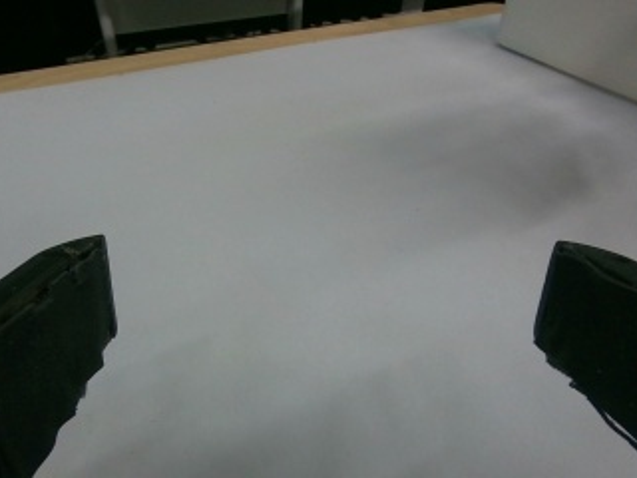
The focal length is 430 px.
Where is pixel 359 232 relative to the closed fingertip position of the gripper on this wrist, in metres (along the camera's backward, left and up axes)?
(-0.122, -0.021, 0.011)

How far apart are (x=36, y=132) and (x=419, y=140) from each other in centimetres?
26.8

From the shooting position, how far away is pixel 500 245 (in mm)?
236

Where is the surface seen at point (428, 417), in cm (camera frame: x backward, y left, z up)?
(-16.2, -4.0, -6.6)

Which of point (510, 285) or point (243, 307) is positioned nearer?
point (243, 307)

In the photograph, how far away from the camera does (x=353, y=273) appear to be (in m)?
0.212

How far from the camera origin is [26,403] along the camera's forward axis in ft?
0.200

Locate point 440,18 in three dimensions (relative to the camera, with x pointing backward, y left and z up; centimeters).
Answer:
(-57.8, -15.9, 28.8)

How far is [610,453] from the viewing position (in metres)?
0.160

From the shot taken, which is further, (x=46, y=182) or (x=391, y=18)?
(x=391, y=18)

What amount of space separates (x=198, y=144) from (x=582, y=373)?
259 millimetres

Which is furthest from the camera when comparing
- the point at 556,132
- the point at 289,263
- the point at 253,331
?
the point at 556,132

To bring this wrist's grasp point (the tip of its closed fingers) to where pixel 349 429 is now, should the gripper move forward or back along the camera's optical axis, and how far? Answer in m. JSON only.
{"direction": "forward", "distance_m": 0.042}

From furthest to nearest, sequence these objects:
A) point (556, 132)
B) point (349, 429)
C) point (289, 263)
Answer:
point (556, 132), point (289, 263), point (349, 429)

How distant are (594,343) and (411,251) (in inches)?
5.83

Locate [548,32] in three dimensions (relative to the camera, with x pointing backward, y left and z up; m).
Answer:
(-0.424, -0.216, 0.195)

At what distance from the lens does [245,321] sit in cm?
18.6

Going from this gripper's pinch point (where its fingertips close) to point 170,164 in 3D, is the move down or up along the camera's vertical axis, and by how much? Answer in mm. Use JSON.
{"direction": "up", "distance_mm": 55}

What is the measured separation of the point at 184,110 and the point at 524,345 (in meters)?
0.273

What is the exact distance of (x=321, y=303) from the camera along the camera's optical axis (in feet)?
0.646

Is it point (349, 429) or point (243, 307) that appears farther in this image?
point (243, 307)

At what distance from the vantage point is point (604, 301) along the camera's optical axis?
0.078m

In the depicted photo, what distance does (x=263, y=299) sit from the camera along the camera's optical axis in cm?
19.6

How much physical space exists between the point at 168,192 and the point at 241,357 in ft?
0.395

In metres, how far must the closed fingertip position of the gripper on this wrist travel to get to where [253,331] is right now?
0.081

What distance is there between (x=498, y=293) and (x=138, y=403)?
165mm

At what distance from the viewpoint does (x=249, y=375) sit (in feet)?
0.549
